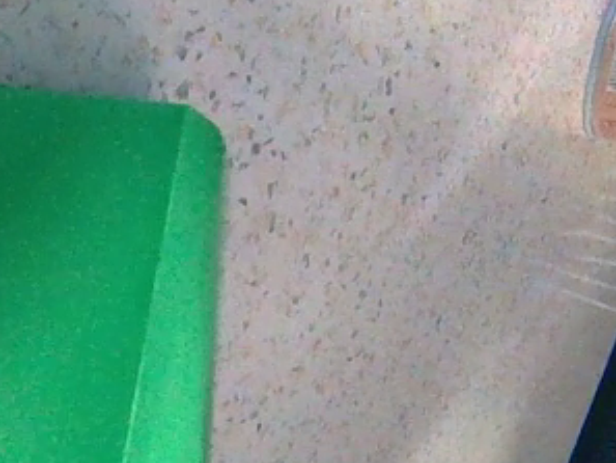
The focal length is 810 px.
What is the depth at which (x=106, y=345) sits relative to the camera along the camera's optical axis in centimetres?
13.7

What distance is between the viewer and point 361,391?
26.7cm

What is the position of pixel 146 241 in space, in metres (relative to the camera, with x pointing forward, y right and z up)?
(0.140, -0.028, -0.002)

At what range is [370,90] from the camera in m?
0.22

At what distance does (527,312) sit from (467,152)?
155 mm

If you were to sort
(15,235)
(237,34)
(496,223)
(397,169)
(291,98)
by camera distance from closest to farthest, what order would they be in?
1. (15,235)
2. (237,34)
3. (291,98)
4. (397,169)
5. (496,223)

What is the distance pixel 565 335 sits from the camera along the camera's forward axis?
19.57 inches

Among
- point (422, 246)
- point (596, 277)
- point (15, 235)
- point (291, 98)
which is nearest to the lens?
point (15, 235)

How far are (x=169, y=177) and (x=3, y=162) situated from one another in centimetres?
3.4

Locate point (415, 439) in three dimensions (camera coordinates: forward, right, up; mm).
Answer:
(325, 43, -83)

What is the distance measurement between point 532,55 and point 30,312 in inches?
9.42

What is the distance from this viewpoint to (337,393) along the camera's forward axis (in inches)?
9.83

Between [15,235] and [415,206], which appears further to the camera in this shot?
[415,206]

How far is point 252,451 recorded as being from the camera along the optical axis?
0.21 m

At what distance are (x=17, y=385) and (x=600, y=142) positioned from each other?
1.217 feet

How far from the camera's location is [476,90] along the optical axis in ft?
0.91

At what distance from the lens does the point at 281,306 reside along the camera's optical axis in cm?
20.7

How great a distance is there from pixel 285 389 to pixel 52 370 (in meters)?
0.10

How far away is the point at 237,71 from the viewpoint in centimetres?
16.8

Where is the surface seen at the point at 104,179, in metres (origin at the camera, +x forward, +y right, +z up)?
(0.131, -0.033, 0.009)

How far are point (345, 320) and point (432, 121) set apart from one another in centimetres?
6.6

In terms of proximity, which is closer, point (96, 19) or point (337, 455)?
point (96, 19)

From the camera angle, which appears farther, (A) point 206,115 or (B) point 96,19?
(A) point 206,115
